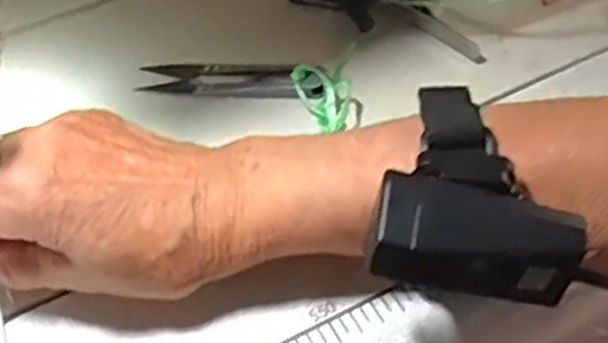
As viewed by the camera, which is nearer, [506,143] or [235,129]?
[506,143]

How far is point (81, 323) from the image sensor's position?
1.063ft

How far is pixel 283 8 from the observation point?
438mm

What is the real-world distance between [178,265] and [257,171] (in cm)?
4.7

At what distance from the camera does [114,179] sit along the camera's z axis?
290 mm

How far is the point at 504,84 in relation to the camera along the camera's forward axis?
0.40m

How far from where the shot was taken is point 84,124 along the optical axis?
307 millimetres

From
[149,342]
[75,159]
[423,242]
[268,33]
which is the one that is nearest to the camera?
[423,242]

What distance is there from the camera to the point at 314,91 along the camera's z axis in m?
0.39

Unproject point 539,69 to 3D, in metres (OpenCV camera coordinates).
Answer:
(0.122, -0.053, 0.401)

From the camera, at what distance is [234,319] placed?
0.32 meters

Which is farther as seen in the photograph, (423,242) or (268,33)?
(268,33)

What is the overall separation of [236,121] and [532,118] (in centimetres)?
19.4

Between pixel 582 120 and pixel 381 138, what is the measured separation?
0.252 feet

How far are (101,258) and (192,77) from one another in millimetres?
144

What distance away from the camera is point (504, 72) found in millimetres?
401

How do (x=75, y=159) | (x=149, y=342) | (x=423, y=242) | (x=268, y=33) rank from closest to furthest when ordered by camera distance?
(x=423, y=242) < (x=75, y=159) < (x=149, y=342) < (x=268, y=33)

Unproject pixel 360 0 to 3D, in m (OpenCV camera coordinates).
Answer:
(0.031, -0.093, 0.418)

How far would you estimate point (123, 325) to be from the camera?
0.32 m

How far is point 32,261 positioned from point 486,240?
0.17 m

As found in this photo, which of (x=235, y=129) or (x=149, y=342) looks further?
(x=235, y=129)

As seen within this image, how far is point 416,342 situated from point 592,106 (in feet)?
0.38

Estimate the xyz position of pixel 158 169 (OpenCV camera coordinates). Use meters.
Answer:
(-0.057, -0.001, 0.300)
